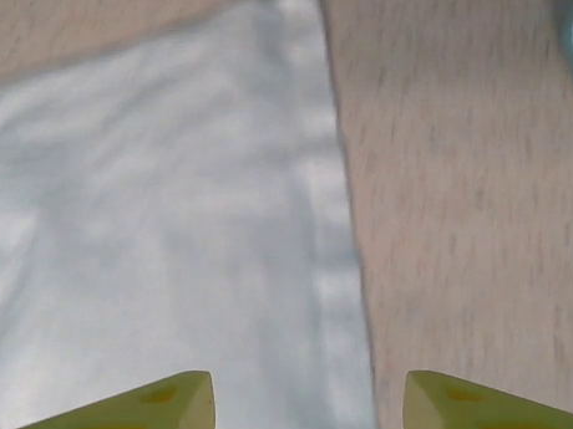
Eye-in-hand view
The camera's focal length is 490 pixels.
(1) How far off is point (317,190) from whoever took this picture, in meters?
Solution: About 0.263 meters
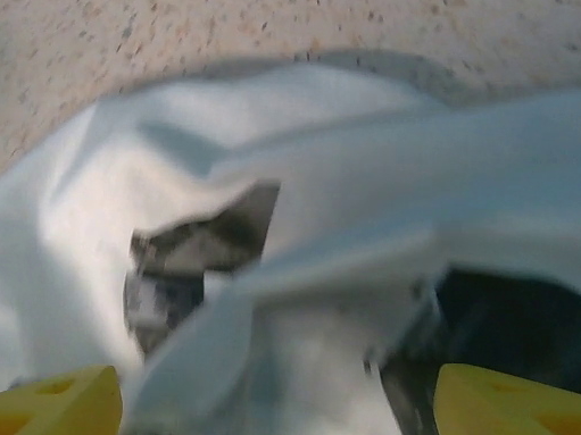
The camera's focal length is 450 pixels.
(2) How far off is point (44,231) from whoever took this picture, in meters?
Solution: About 0.149 meters
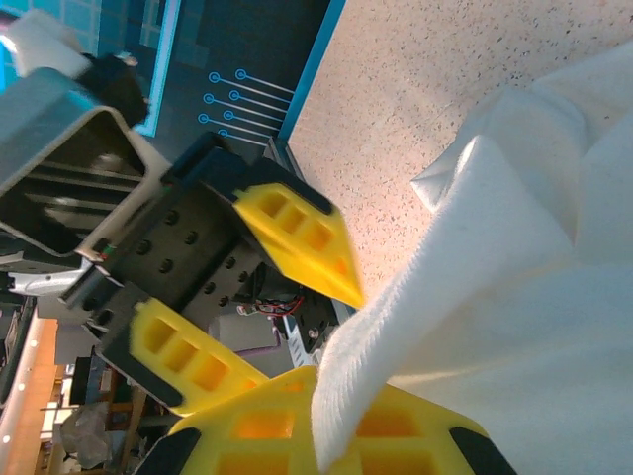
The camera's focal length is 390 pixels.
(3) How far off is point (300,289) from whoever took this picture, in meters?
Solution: About 0.490 meters
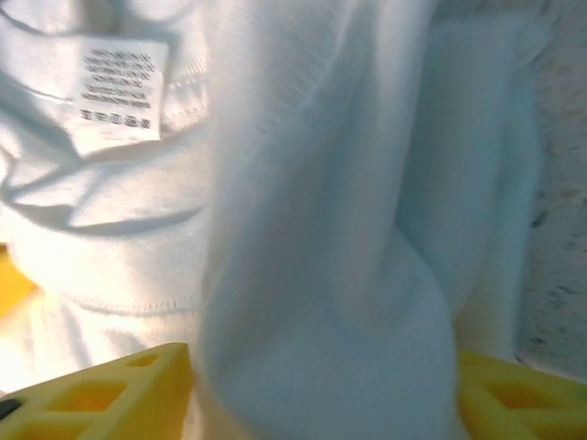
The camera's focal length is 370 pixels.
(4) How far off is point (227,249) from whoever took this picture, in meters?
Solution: About 0.084 meters
